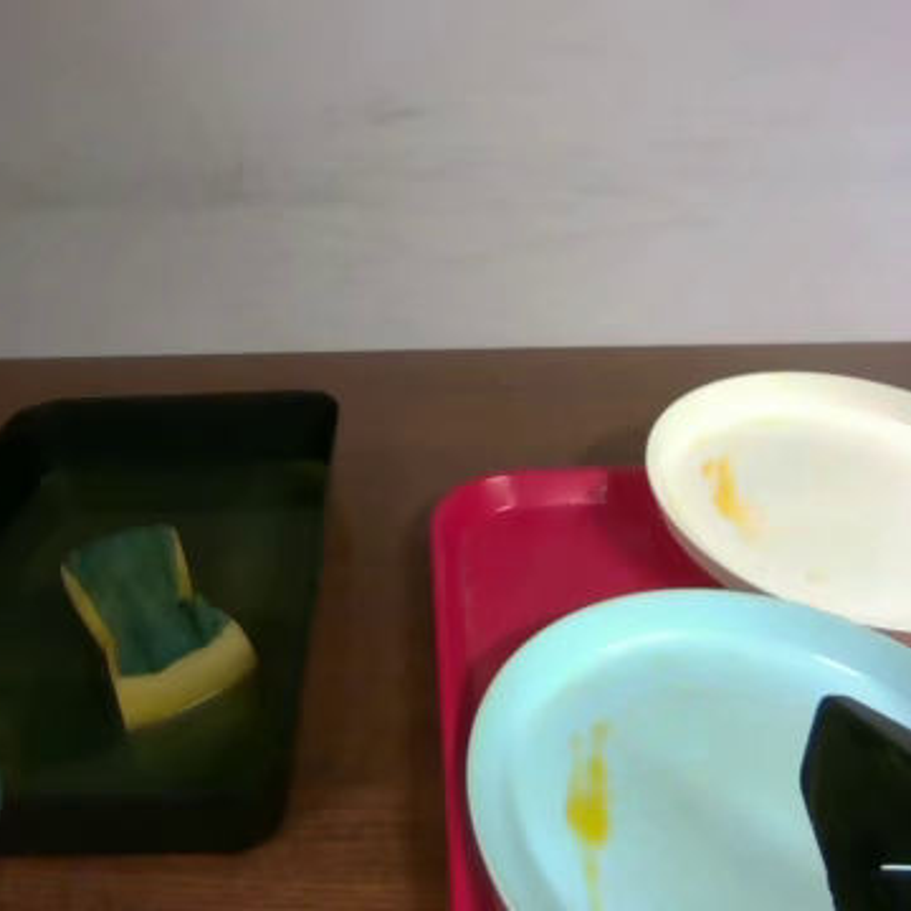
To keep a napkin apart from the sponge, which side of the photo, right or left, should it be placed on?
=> right
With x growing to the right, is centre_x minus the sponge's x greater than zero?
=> yes
